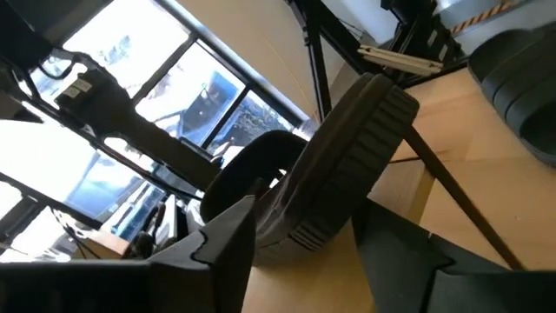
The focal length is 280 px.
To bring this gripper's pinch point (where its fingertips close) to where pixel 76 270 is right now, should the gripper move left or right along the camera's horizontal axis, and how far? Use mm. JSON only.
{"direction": "left", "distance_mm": 36}

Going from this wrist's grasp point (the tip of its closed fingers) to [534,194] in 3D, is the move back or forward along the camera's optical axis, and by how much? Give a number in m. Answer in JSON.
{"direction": "forward", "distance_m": 0.145}

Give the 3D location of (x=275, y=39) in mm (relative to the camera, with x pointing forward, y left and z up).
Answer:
(3308, 54, 1411)

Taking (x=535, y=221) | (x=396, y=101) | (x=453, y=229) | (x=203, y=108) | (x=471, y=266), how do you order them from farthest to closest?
1. (x=203, y=108)
2. (x=453, y=229)
3. (x=535, y=221)
4. (x=396, y=101)
5. (x=471, y=266)

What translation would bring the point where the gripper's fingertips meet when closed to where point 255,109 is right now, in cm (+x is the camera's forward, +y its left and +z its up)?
(340.1, 31.6, 64.4)

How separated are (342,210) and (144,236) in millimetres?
766

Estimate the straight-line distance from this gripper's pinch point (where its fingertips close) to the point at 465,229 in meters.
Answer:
0.257

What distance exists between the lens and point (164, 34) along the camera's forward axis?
321.3 cm

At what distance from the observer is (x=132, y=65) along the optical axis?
3068 millimetres

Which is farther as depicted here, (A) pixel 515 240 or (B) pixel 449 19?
(B) pixel 449 19

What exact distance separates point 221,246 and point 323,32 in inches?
21.36

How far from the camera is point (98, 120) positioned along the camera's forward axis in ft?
1.214

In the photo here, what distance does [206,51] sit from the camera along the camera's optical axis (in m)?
3.387

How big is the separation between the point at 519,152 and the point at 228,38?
3.263 meters

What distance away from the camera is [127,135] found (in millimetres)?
386

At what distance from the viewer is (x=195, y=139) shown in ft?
10.819

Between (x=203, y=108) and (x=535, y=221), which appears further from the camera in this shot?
(x=203, y=108)

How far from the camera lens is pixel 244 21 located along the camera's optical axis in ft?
10.429

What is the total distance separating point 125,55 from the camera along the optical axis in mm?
3045

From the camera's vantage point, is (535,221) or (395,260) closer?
(395,260)

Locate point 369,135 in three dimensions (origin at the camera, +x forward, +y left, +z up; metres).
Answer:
(0.091, -0.029, 0.008)

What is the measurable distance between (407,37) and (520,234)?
543 millimetres

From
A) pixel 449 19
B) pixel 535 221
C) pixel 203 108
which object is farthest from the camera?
pixel 203 108

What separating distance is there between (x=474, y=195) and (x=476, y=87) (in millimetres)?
186

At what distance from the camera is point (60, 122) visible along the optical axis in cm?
36.6

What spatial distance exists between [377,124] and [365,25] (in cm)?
392.2

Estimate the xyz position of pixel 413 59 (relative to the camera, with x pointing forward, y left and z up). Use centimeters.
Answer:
(51.6, -24.7, 18.4)
